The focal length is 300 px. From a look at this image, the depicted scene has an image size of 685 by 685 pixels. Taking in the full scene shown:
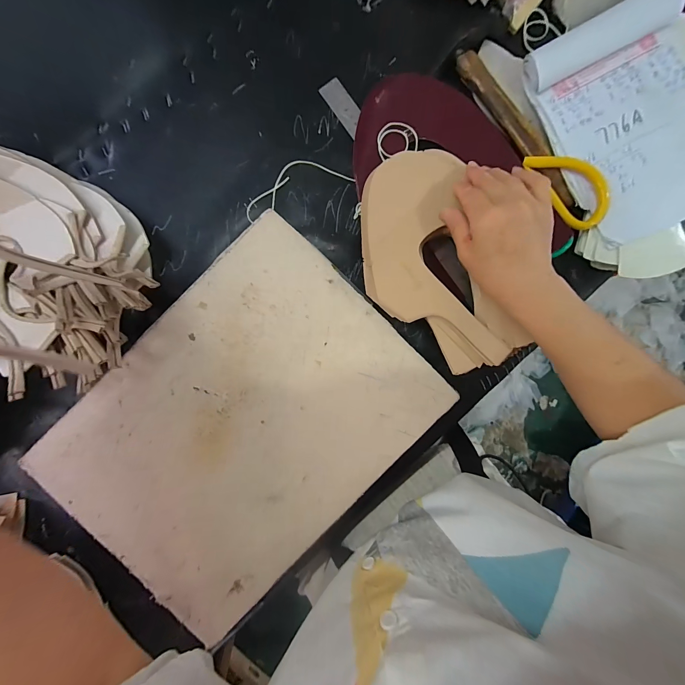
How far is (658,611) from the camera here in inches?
6.12

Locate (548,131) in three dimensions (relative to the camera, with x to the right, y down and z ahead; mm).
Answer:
(231, -237, 331)

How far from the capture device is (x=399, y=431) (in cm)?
33.1

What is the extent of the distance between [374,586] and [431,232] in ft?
1.125

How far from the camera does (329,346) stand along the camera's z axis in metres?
0.328

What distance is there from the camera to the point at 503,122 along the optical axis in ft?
1.112

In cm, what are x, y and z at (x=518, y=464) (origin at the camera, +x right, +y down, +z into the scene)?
(66.9, 46.3, 112.3)

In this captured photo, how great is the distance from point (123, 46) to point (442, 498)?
0.617m

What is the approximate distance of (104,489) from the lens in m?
0.324

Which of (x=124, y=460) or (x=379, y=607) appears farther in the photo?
(x=124, y=460)

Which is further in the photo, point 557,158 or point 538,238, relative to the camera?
point 557,158

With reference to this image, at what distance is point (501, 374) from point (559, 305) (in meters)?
0.121

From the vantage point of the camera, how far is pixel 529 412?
1.103 m

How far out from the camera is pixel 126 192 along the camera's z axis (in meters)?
0.354

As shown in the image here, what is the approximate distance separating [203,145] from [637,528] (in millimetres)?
537

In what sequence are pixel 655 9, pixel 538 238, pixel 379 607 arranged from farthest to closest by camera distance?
1. pixel 655 9
2. pixel 538 238
3. pixel 379 607

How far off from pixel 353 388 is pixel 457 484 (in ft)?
0.483

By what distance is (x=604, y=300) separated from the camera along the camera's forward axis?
110.6 centimetres

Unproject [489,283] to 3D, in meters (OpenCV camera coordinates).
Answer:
(0.139, -0.056, 0.280)

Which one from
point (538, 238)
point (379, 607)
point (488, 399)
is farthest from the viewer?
point (488, 399)

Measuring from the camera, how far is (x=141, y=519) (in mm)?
330

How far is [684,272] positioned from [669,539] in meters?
1.535

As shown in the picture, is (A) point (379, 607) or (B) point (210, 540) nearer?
(A) point (379, 607)
